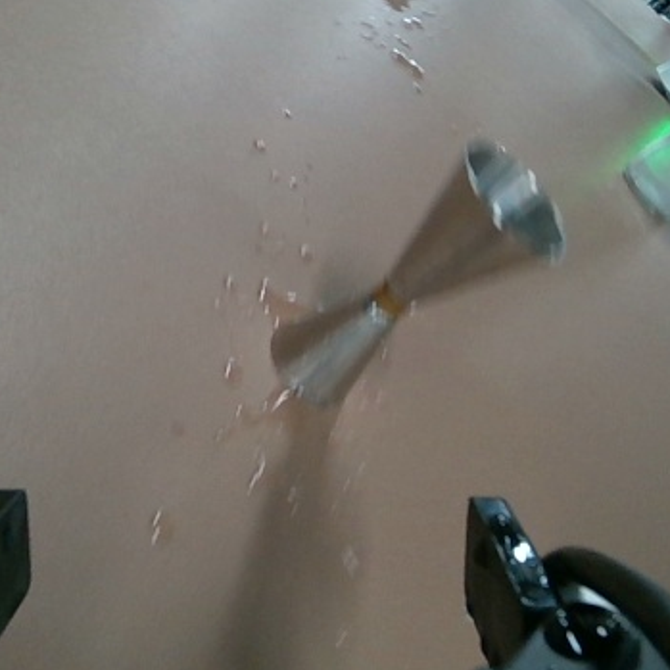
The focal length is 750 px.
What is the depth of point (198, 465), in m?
0.254
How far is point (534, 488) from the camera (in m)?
0.363
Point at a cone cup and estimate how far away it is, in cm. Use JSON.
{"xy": [425, 279], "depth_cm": 27.6}
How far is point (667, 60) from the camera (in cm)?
140.7
